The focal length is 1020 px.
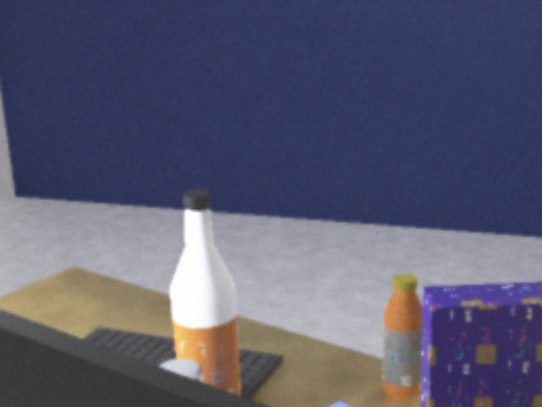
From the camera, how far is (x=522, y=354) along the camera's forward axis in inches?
43.11

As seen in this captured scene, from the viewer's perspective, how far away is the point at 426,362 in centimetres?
112.2

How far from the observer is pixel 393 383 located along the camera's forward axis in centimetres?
131.0

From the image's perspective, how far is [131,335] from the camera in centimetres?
148.2

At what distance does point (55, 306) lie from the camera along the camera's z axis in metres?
1.64

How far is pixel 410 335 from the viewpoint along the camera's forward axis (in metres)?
1.28

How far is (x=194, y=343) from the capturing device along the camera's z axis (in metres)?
1.19

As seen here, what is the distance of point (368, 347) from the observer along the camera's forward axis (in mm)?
2920
